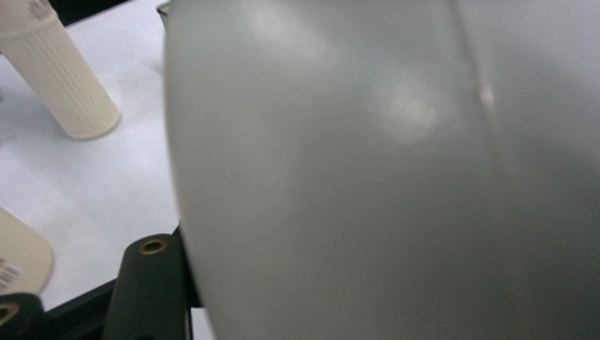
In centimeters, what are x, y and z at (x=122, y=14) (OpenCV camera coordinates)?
(-28.7, -25.1, 49.5)

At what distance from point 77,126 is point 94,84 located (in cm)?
4.6

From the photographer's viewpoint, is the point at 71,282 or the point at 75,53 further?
the point at 75,53

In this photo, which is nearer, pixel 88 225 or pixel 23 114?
pixel 88 225

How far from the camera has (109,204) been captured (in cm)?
26.9

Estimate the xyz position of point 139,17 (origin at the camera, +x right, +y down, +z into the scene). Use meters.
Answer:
(-0.256, -0.243, 0.489)

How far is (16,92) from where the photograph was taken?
37.3 cm

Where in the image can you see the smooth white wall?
(382, 170)

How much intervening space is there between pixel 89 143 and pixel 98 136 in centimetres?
1.1

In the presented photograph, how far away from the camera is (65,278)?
229 millimetres

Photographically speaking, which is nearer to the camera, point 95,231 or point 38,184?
point 95,231

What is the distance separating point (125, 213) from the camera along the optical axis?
263 mm

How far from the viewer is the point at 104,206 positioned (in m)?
0.267

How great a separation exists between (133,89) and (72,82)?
0.310 feet

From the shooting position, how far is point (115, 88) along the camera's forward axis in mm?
373

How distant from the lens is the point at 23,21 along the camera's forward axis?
0.230 metres

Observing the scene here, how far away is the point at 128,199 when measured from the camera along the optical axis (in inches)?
10.68

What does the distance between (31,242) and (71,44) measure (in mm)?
172
